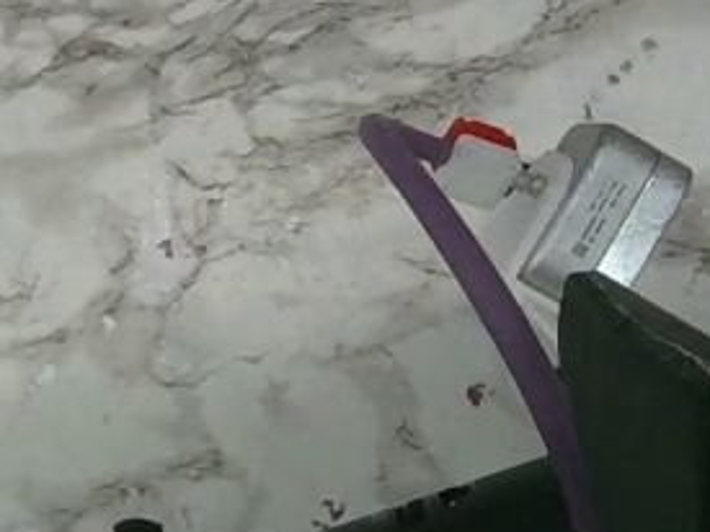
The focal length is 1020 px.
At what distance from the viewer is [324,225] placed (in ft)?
1.443

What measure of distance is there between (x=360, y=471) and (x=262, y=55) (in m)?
0.185

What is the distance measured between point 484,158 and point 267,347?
19.8 cm

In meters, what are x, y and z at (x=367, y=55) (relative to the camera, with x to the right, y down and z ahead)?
(0.005, -0.091, 0.433)

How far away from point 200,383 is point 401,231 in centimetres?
11.5

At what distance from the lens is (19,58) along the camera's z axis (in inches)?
19.06

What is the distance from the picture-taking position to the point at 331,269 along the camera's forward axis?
43.9 centimetres

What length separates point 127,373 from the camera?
46.8 centimetres

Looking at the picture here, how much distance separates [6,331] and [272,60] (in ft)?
0.609

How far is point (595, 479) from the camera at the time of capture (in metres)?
0.135

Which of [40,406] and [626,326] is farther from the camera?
[40,406]

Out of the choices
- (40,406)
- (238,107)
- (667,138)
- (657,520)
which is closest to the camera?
(657,520)

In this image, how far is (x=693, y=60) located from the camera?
0.395 metres

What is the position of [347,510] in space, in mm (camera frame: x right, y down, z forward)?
(-4, 102, 439)

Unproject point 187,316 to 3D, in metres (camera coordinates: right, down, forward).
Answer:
(-0.076, 0.022, 0.459)

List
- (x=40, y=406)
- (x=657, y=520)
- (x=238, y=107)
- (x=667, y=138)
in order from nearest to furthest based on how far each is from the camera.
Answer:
(x=657, y=520) < (x=667, y=138) < (x=238, y=107) < (x=40, y=406)

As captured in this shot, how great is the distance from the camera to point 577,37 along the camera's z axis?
40.8cm

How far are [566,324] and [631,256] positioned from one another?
9.8 centimetres

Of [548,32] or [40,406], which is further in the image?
[40,406]

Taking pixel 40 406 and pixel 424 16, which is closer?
pixel 424 16

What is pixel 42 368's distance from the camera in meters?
0.481

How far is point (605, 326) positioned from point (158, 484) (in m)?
0.367

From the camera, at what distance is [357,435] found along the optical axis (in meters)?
0.437
